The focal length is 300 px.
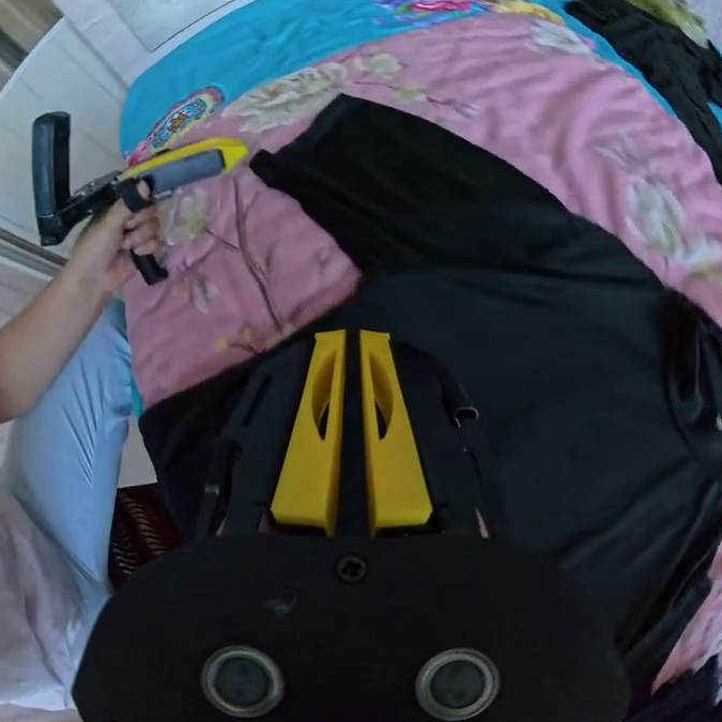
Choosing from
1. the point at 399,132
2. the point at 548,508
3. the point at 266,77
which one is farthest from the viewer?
the point at 266,77

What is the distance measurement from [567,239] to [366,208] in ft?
0.536

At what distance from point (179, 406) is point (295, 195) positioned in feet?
0.726

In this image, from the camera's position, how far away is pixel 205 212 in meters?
0.266

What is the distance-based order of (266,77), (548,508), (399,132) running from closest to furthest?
(548,508), (399,132), (266,77)

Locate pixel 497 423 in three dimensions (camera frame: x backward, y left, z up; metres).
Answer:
(-0.191, -0.092, -0.043)

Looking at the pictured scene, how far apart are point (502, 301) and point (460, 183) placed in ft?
0.354

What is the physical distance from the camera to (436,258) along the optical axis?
210 mm

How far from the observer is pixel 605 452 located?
0.573 ft

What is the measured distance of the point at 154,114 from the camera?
36.2 centimetres

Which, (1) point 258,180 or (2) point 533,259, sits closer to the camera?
(2) point 533,259

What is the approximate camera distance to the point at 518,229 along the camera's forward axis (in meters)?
0.201

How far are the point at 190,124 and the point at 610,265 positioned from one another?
0.542 meters

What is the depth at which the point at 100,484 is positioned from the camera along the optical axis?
1.033 feet

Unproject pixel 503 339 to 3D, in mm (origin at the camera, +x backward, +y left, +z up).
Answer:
(-195, -98, 13)

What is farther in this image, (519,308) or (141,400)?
(141,400)

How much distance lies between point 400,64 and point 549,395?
0.404m

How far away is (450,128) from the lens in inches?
8.89

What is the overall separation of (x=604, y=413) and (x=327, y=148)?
1.077ft

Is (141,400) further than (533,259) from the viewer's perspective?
Yes

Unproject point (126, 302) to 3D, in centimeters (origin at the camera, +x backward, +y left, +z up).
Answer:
(-29.7, 28.7, 6.6)

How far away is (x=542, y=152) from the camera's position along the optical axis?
8.07 inches

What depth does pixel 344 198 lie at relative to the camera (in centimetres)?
23.2
